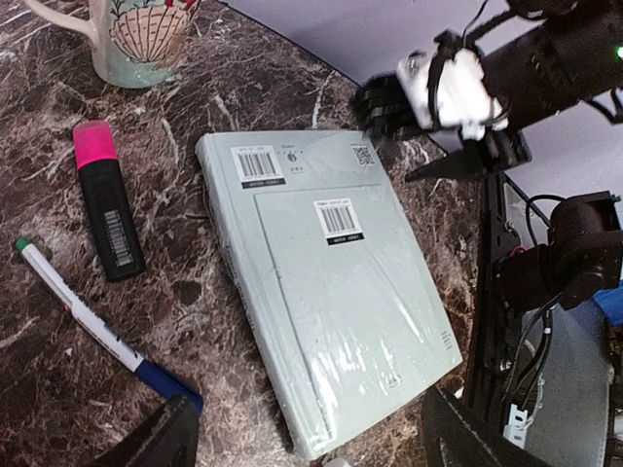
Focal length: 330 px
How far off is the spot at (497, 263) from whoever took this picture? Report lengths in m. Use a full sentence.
From the viewpoint of this photo, the spot at (497, 263) is 0.316 m away.
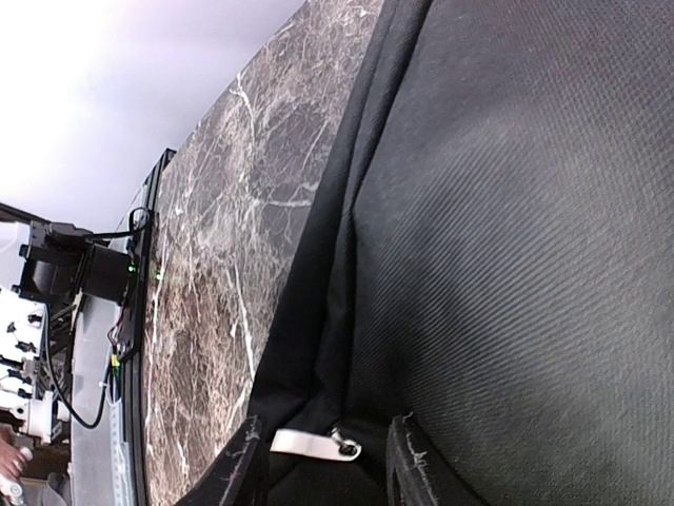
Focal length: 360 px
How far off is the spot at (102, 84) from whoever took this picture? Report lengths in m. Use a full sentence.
From the viewpoint of this photo, the spot at (102, 84) is 0.398 m away.
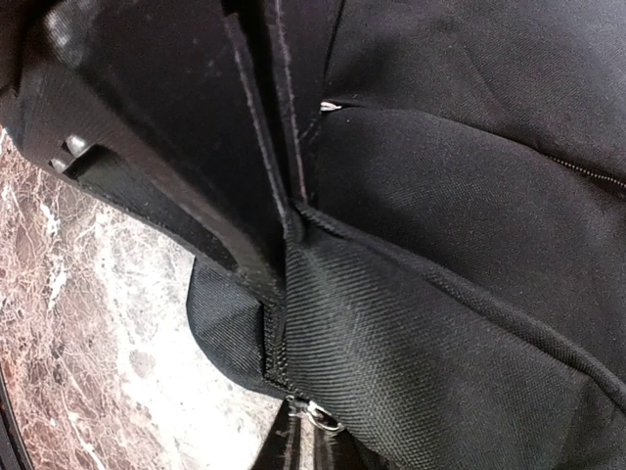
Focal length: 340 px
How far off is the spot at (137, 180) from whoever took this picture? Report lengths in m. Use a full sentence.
From the viewpoint of this photo, the spot at (137, 180) is 0.067 m away.
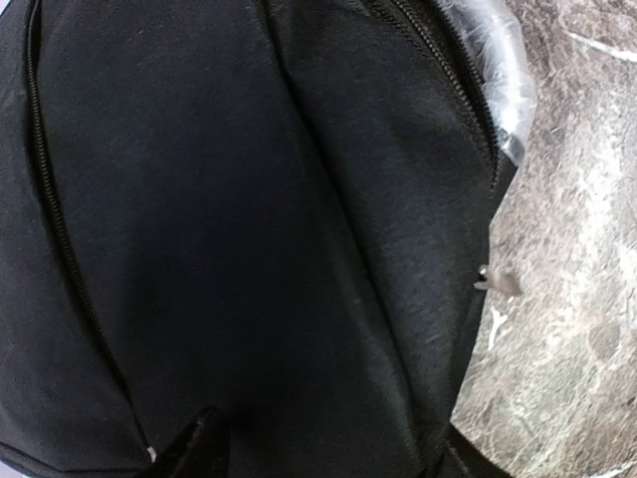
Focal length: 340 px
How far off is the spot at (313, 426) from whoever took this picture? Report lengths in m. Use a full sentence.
From the viewpoint of this photo, the spot at (313, 426) is 0.092 m away.
